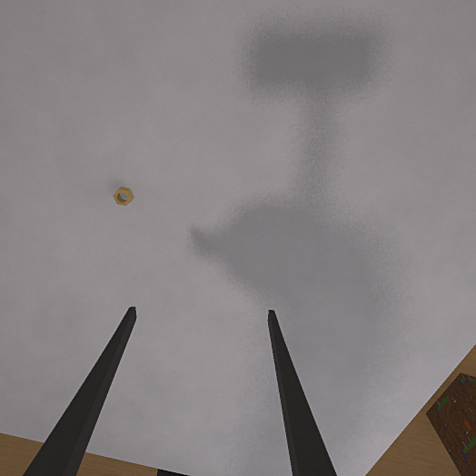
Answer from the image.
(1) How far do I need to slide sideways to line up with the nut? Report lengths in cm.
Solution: left 7.5
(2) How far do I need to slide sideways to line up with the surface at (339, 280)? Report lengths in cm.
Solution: right 11.3
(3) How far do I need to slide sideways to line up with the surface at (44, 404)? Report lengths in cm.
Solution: left 19.4
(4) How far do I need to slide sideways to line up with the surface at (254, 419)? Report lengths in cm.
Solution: right 4.2
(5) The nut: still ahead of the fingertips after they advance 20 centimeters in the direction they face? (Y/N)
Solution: N
